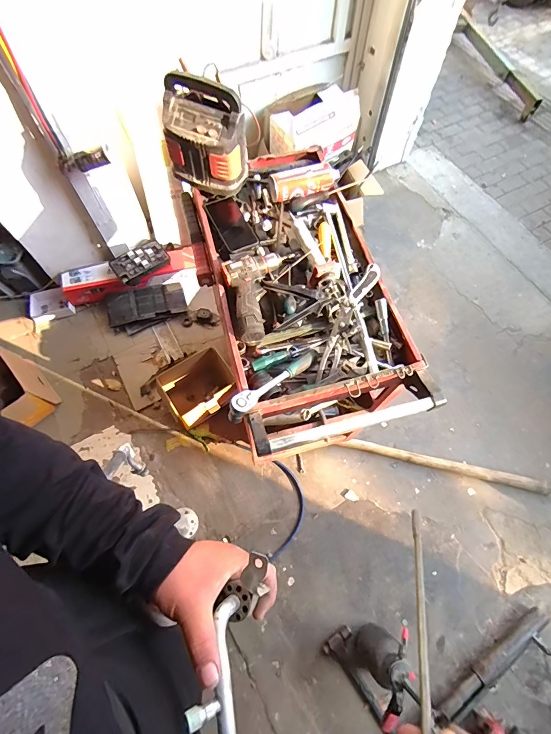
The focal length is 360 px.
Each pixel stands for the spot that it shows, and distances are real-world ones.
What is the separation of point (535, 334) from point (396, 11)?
59.29 inches

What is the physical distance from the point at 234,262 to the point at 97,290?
111.4 centimetres

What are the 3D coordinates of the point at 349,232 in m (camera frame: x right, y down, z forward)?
(0.183, -0.335, 0.890)

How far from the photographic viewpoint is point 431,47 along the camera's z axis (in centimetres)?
161.9

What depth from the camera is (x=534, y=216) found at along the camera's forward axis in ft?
6.806

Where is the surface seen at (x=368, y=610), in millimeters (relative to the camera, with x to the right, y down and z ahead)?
(316, 831, 1223)

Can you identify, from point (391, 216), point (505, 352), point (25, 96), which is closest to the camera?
point (25, 96)

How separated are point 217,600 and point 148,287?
1.513 m

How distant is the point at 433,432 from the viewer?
4.864ft

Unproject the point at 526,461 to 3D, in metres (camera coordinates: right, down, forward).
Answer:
(0.983, 0.370, 1.406)

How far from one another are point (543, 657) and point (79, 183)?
2.256 metres

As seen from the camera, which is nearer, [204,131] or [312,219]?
[204,131]

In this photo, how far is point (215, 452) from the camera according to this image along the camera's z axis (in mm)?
1444

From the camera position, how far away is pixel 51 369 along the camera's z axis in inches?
61.48

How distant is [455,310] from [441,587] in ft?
3.888

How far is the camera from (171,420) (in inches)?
59.29

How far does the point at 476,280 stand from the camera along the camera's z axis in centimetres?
179.1

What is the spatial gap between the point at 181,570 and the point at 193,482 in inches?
43.04

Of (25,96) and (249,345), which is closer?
(249,345)

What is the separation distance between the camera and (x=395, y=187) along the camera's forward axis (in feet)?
6.603

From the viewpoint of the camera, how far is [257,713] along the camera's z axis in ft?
3.621

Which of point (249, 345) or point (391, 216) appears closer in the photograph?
point (249, 345)

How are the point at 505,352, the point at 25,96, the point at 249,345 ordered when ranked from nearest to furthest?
1. the point at 249,345
2. the point at 25,96
3. the point at 505,352
